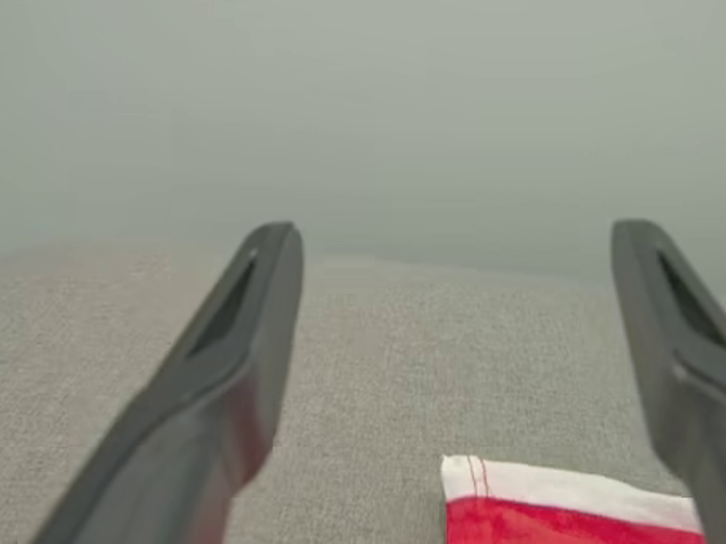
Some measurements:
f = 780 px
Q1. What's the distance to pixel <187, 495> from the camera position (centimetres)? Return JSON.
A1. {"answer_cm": 7.5}

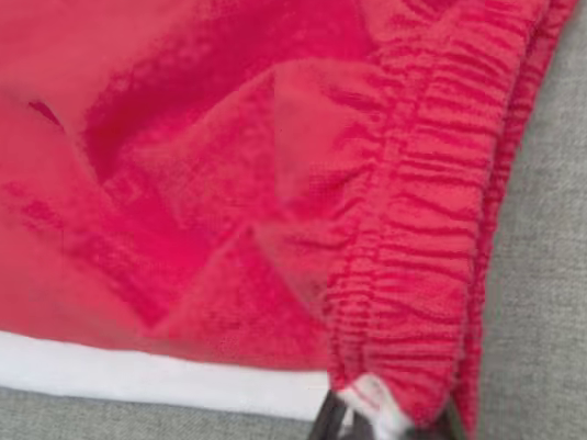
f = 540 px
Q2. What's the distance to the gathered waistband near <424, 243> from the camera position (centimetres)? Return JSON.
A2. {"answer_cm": 10.2}

